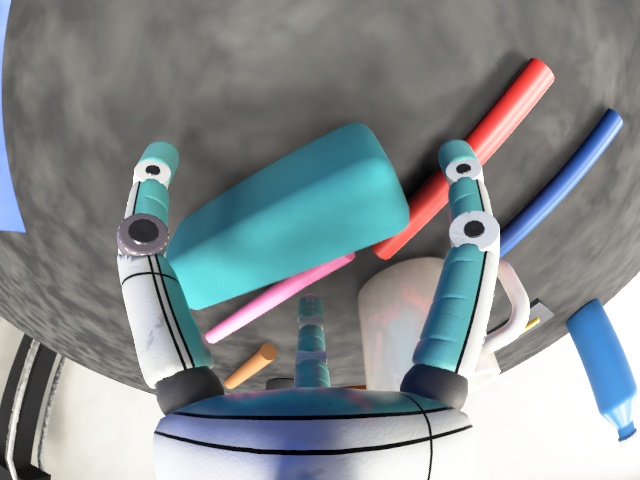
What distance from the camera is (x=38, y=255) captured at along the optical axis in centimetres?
16.1

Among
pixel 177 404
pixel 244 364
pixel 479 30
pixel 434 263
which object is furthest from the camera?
pixel 244 364

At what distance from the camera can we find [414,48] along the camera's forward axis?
84 millimetres

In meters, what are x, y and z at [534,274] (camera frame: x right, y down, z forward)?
(0.220, 0.035, 0.203)

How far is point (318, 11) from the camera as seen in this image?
75 millimetres

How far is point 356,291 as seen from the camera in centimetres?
19.8

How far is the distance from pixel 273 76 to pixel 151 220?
76 mm

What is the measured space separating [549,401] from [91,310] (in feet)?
11.654

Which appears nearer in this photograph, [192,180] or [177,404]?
[177,404]

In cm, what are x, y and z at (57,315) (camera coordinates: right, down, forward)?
(-42.2, 12.1, 25.4)

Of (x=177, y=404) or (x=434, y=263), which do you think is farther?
(x=434, y=263)

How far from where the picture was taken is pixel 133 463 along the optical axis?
128.7 cm

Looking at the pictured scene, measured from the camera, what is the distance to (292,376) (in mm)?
348

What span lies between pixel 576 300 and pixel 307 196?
1.583 ft

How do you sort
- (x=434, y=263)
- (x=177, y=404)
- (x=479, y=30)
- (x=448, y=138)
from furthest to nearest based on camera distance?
(x=434, y=263), (x=448, y=138), (x=479, y=30), (x=177, y=404)

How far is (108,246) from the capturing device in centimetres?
15.6

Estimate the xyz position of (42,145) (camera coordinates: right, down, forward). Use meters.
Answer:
(-0.181, -0.062, 0.092)

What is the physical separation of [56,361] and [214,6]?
3.130 metres

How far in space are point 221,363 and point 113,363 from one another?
32.3cm

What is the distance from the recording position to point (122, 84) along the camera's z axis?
84 millimetres

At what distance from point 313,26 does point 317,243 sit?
86 millimetres

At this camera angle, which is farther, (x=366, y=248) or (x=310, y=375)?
(x=366, y=248)

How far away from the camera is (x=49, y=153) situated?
0.097 meters
